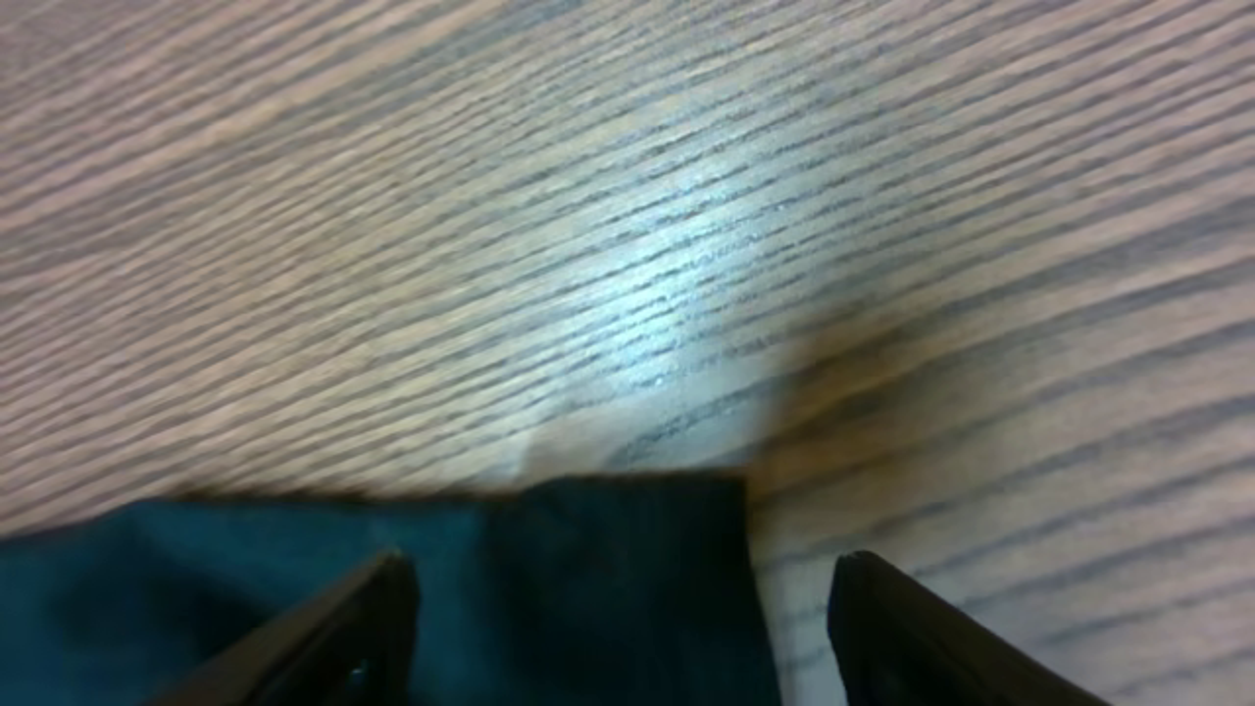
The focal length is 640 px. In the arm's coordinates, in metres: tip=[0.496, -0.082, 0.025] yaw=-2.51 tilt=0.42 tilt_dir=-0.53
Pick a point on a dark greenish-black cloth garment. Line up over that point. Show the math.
Dark greenish-black cloth garment: at (591, 599)
Going straight down, the gripper lands at: (650, 519)
Gap right in the picture ≈ -0.012 m
Gap up in the picture ≈ -0.017 m
Picture right, in the arm's axes = (cos(yaw), sin(yaw)) = (cos(-2.51), sin(-2.51)) = (-0.807, -0.590)
Picture up, in the arm's axes = (-sin(yaw), cos(yaw)) = (0.590, -0.807)
Move = gap right * picture right + gap up * picture up = -0.012 * (-0.807, -0.590) + (-0.017) * (0.590, -0.807) = (0.000, 0.021) m
New position = tip + move = (0.496, -0.082) + (0.000, 0.021) = (0.496, -0.061) m
Length of the move = sqrt(0.000^2 + 0.021^2) = 0.021 m
Lined up to begin with (within 0.02 m)? 0.021 >= 0.02, so no
